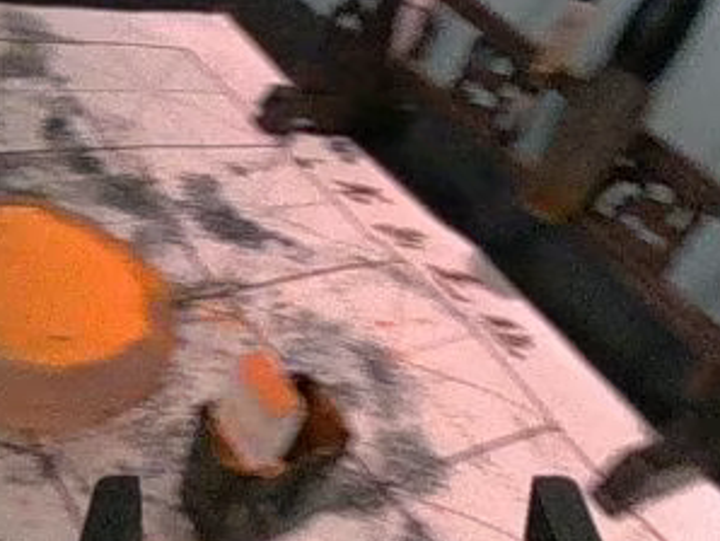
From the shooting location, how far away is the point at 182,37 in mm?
543

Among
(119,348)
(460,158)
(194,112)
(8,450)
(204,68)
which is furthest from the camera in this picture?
(460,158)

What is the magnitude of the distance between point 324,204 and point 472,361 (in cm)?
11.0

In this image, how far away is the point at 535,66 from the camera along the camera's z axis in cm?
40.8

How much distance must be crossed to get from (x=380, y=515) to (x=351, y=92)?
0.855ft

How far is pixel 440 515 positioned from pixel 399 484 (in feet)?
0.054

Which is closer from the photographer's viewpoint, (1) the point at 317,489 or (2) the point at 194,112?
(1) the point at 317,489

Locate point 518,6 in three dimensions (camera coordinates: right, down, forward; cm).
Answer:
(9.5, -16.0, 57.2)

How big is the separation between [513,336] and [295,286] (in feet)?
0.332

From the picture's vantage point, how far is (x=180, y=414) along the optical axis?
12.08 inches

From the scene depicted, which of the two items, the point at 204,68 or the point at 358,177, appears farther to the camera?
the point at 204,68

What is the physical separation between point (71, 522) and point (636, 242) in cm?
24.7

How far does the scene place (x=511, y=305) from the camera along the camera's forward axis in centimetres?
44.3

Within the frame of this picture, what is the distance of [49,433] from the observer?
0.279 meters

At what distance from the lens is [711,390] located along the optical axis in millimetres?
342

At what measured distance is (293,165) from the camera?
1.554 ft

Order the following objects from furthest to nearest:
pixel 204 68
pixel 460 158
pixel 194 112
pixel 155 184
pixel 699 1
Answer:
pixel 460 158, pixel 204 68, pixel 194 112, pixel 155 184, pixel 699 1

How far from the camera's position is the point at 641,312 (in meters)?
0.489

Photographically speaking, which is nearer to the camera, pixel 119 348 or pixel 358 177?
pixel 119 348

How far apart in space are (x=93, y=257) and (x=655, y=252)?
0.220 metres

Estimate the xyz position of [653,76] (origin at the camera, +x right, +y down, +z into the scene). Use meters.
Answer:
(0.110, -0.074, 0.362)

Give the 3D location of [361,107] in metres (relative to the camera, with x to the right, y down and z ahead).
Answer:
(0.000, -0.089, 0.513)

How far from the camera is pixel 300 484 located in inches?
10.31
